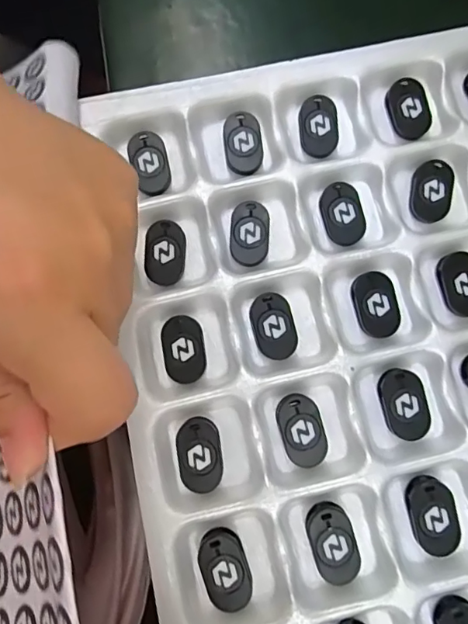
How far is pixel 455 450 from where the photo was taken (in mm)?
211

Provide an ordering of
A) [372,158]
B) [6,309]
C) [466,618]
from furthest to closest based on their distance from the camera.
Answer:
[372,158] > [466,618] > [6,309]

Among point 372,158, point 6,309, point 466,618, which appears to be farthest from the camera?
point 372,158

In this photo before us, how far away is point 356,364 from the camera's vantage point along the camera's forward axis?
216 mm

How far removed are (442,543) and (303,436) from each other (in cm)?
6.7

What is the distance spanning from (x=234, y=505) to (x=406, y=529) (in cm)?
7.2

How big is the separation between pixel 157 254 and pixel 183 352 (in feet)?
0.149

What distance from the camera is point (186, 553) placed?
8.45 inches

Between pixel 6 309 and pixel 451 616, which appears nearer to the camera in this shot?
pixel 6 309

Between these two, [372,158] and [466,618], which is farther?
[372,158]

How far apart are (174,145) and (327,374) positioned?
0.129 meters

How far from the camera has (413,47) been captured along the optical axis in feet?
0.775

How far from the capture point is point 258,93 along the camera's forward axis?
23.6 cm

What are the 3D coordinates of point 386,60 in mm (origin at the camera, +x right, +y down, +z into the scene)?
(74, -121, 238)

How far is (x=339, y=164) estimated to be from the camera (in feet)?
0.767

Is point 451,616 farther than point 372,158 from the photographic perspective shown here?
No

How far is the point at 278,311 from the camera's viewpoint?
0.731 ft

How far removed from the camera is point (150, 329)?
229 mm

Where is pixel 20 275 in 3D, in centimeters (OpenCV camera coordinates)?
(-4.8, -0.8, 11.4)

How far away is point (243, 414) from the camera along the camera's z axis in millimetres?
218

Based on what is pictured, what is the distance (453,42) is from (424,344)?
0.147 metres

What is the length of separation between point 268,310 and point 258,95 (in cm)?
10.3

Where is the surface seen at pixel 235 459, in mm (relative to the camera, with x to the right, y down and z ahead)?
(1, 62, 224)
